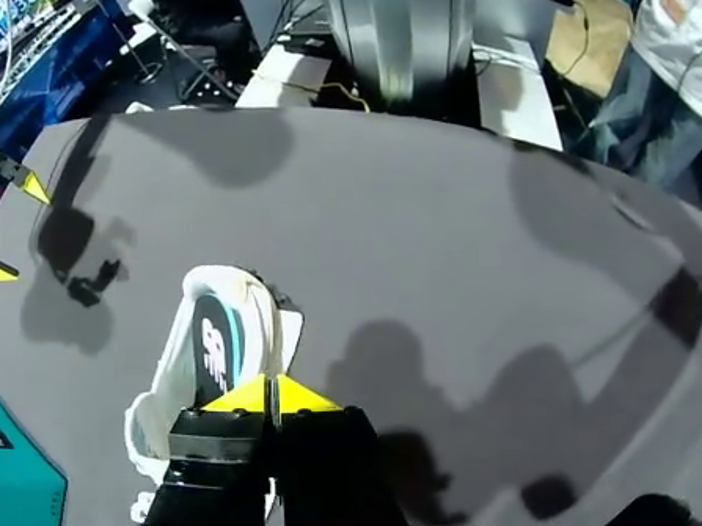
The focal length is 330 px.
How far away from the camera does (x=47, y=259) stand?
380 mm

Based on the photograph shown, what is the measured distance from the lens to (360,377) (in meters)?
0.29

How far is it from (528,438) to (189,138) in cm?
57.8

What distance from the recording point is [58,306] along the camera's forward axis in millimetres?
346

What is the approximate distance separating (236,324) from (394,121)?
1.064 ft

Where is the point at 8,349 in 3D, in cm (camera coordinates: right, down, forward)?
(-56.7, 15.8, 32.1)

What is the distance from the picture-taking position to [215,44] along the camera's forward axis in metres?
1.11

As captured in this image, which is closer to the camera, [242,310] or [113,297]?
[242,310]

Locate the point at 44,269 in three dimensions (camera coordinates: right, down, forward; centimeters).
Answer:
(-49.6, 1.4, 37.4)

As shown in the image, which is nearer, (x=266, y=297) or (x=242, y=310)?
(x=242, y=310)

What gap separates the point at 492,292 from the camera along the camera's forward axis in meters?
0.31

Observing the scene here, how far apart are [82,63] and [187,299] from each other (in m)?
2.62

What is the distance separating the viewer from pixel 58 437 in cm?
27.0

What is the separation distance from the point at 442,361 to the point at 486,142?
0.893 ft

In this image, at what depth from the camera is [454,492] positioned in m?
0.25

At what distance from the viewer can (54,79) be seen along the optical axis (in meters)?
1.32

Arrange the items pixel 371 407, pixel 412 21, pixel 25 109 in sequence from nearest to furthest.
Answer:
1. pixel 371 407
2. pixel 412 21
3. pixel 25 109
